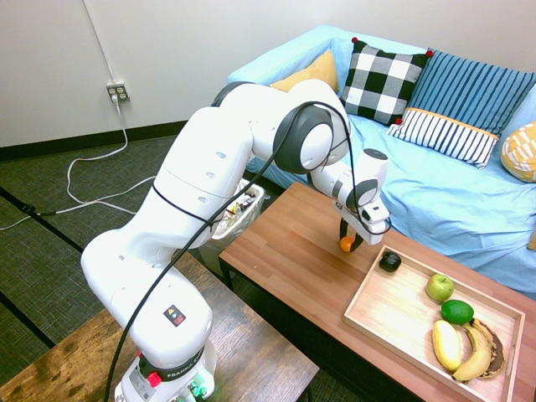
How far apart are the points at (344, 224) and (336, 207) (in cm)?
5.9
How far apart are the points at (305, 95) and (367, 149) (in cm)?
37.4
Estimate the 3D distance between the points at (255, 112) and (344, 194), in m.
0.405
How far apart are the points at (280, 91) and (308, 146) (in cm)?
11.4
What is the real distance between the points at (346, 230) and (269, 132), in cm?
66.9
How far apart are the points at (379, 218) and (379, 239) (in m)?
0.072
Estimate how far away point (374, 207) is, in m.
0.919
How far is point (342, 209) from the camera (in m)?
1.036
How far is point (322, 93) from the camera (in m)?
0.553
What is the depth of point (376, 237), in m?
0.927
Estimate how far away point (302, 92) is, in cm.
56.5
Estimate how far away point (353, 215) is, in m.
0.988
